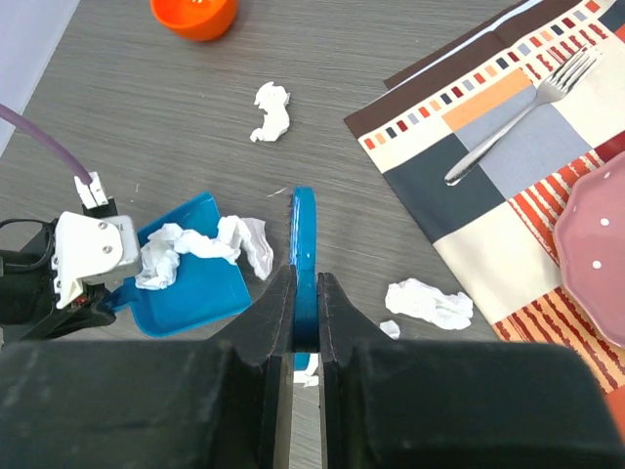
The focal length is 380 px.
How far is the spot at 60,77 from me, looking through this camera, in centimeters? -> 55.6 cm.
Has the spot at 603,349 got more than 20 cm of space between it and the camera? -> Yes.
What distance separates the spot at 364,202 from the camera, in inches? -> 16.1 in.
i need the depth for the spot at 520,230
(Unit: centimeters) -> 36.7 cm.
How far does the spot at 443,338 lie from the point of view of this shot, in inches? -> 14.1 in.
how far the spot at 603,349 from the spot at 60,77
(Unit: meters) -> 0.741 m.
